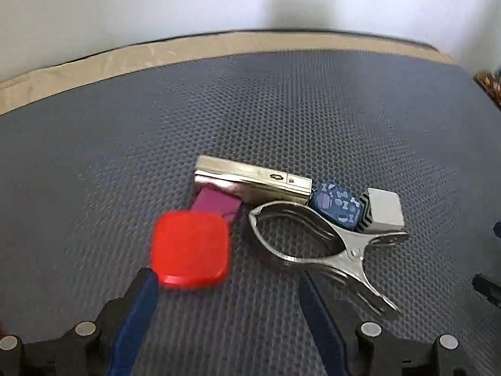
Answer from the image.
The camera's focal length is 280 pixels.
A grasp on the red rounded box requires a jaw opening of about 1.9 inches.
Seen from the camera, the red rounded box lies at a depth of 6.8 inches.
